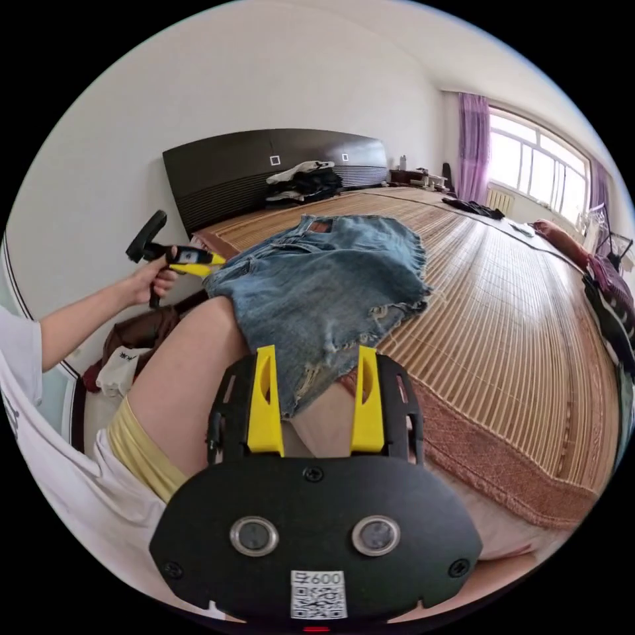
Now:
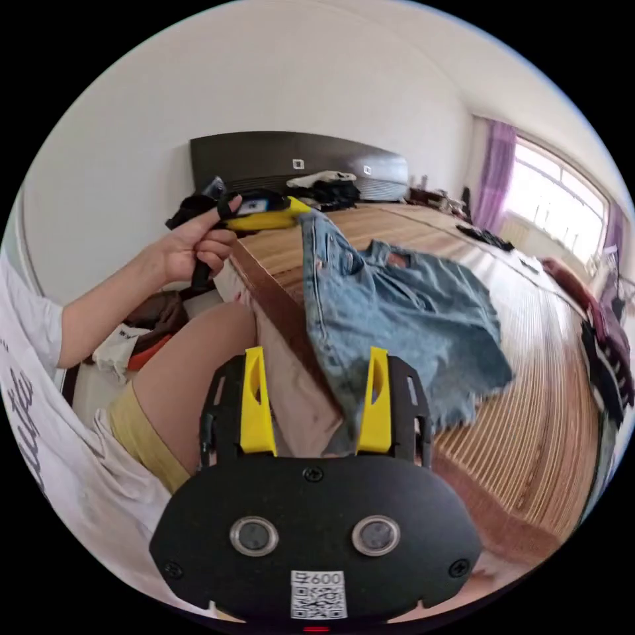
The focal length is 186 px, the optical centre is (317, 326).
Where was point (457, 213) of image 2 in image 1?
[440, 190]
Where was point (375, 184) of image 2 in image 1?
[355, 170]
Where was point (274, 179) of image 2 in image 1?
[252, 179]
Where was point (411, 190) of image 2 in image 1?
[391, 172]
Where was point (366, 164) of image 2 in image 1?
[343, 152]
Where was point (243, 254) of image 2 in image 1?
[231, 252]
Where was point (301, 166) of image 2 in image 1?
[278, 162]
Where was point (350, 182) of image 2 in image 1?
[329, 169]
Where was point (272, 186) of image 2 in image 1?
[252, 186]
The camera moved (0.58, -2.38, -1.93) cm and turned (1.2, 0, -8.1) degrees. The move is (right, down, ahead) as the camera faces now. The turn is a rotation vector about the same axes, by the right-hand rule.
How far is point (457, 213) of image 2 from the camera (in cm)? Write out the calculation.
Match in image 1: (440, 190)
Lens distortion: too large to triangulate
Depth ≈ 209.8 cm
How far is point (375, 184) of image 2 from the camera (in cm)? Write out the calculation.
Match in image 1: (355, 170)
Lens distortion: too large to triangulate
Depth ≈ 163.4 cm
